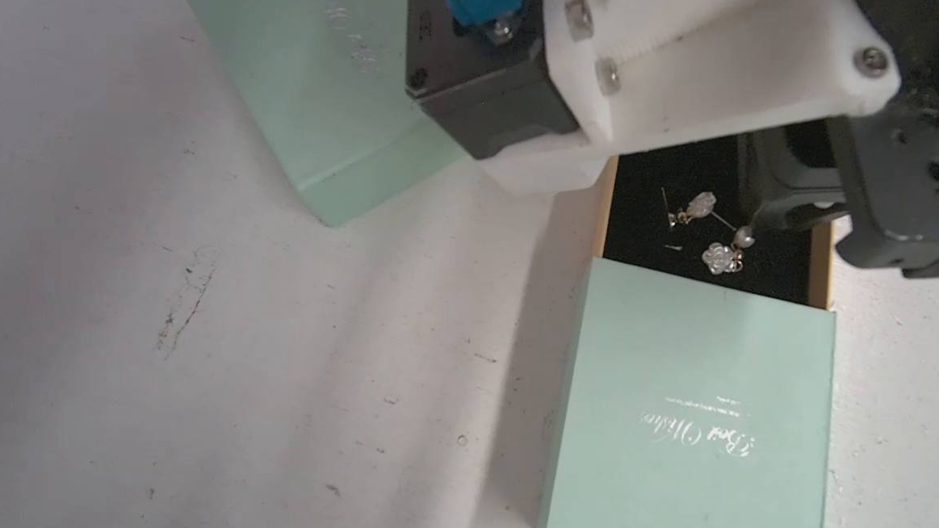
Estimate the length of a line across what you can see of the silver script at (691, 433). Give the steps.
Physical size ≈ 3.6 cm
Opposite edges: (648, 425), (753, 445)
Size in the image = √((753 - 648)² + (445 - 425)²) = 107 px
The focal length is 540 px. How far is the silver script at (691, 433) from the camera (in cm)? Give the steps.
Distance = focal length · physical size / size in the image = 540 · 3.6 / 107 = 18.2 cm
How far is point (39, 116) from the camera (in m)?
0.20
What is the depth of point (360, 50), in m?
0.18
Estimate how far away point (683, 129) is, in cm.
10.5
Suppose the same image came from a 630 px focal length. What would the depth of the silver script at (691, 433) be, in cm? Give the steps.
Distance = focal length · physical size / size in the image = 630 · 3.6 / 107 = 21.2 cm
